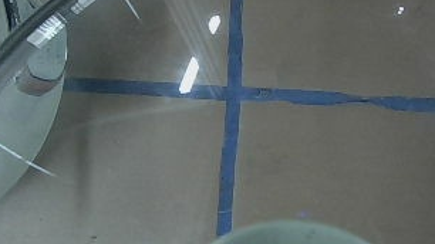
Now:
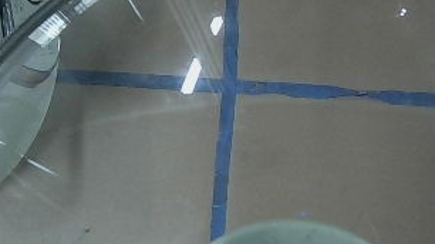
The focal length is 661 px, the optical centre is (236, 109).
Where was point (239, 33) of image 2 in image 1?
[243, 40]
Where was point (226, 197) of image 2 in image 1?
[232, 203]
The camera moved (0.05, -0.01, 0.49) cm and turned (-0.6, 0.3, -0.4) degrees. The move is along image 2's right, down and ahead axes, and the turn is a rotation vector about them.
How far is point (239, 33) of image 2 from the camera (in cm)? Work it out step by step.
Match in image 1: (243, 40)
Lens distortion: small
Corrected for the turn = (243, 40) rotated by (0.6, -0.3, 0.4) degrees = (240, 33)
Shift in x = 240 - 239 = 1 px, too small to triangulate
Depth ≈ 44.7 cm
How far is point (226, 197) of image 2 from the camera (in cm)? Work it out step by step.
Match in image 1: (232, 203)
Lens distortion: small
Corrected for the turn = (232, 203) rotated by (0.6, -0.3, 0.4) degrees = (228, 196)
Shift in x = 228 - 226 = 2 px, too small to triangulate
Depth ≈ 45.8 cm
